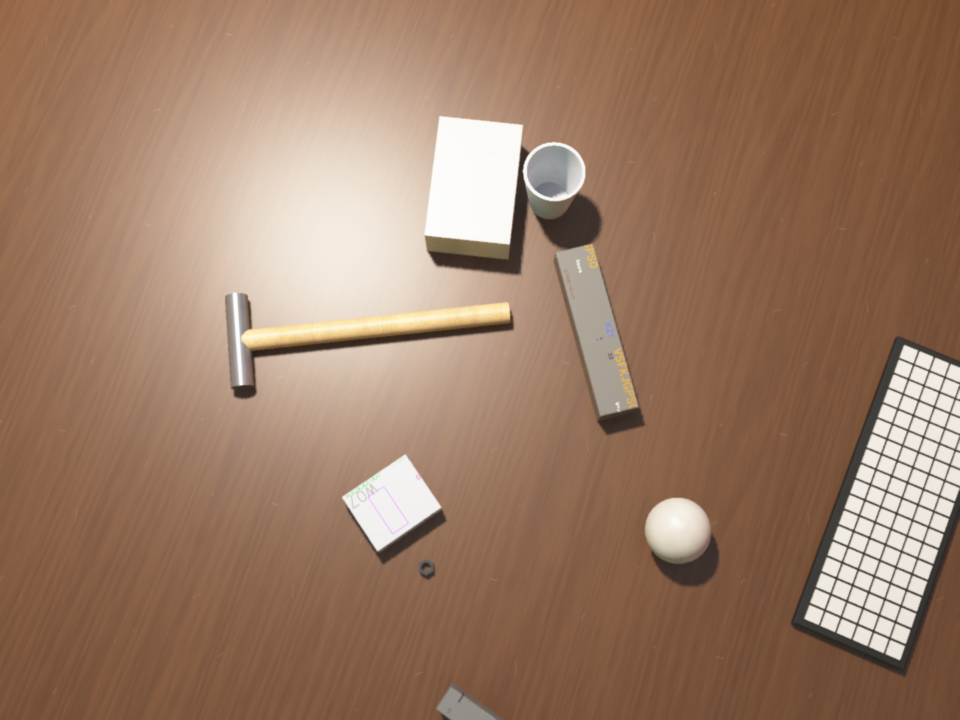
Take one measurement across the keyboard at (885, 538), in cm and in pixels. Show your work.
Real size: about 35.7 cm
Opposite edges: (846, 647), (952, 358)
Apparent size = sqrt((952 - 846)^2 + (647 - 358)^2) = 308 px
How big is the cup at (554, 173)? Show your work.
Real size: about 8.9 cm
Opposite edges: (554, 143), (554, 218)
Apparent size = 218 - 143 = 75 px
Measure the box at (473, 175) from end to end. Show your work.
Real size: about 15.7 cm
Opposite edges: (465, 254), (480, 121)
Apparent size = sqrt((480 - 465)^2 + (254 - 121)^2) = 134 px
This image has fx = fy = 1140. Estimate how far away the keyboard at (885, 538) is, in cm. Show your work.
Distance from the camera = focal length * real size / apparent size = 1140 * 35.7 / 308 = 132.1 cm
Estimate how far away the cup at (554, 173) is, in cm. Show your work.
Distance from the camera = focal length * real size / apparent size = 1140 * 8.9 / 75 = 135.3 cm
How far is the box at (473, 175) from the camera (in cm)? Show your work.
Distance from the camera = focal length * real size / apparent size = 1140 * 15.7 / 134 = 133.6 cm
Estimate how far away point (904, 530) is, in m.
1.283
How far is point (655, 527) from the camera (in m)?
1.242
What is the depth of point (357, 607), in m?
1.281
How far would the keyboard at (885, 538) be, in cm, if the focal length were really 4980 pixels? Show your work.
Distance from the camera = focal length * real size / apparent size = 4980 * 35.7 / 308 = 577.2 cm
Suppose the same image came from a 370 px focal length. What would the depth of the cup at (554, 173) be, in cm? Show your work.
Distance from the camera = focal length * real size / apparent size = 370 * 8.9 / 75 = 43.9 cm
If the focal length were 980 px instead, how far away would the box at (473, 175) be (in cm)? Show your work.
Distance from the camera = focal length * real size / apparent size = 980 * 15.7 / 134 = 114.8 cm
